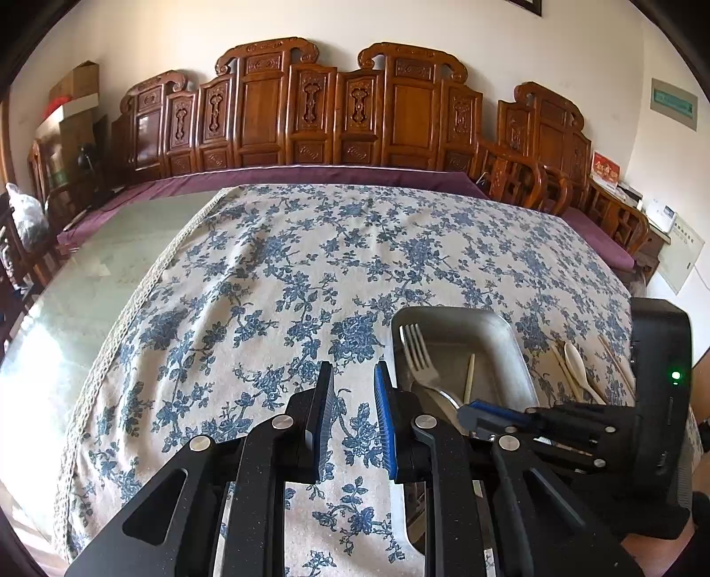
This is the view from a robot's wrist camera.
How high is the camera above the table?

around 226 mm

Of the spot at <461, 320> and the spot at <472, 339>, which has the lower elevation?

the spot at <472, 339>

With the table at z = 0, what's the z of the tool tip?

around 111 mm

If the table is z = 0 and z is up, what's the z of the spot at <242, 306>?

around 0 mm

